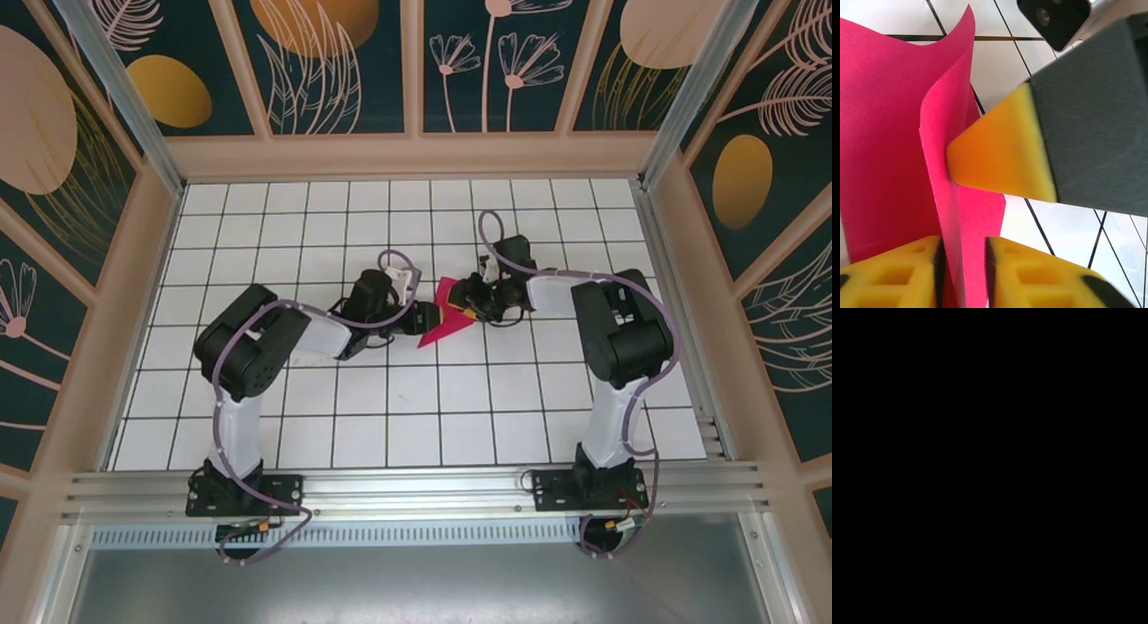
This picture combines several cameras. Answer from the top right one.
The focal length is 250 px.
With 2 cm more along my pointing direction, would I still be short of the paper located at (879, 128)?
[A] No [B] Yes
[B]
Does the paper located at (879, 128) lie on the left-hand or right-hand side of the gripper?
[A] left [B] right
[A]
